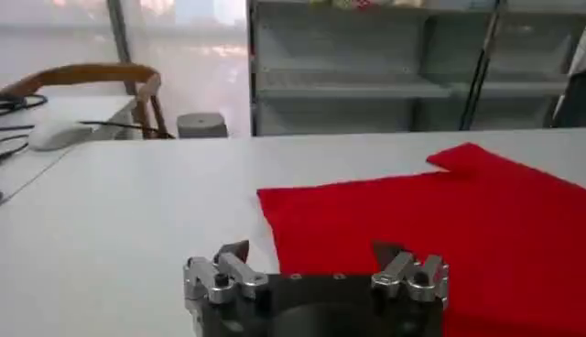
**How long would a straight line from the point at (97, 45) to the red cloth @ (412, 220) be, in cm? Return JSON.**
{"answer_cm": 189.9}

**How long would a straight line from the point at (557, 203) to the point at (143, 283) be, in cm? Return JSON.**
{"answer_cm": 54.7}

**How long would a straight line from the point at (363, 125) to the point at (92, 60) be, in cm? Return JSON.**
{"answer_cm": 157.5}

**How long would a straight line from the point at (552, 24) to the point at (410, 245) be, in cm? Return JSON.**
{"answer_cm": 196.7}

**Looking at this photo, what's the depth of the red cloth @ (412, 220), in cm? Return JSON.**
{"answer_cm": 39.1}

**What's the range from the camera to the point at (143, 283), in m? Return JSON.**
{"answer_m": 0.291}

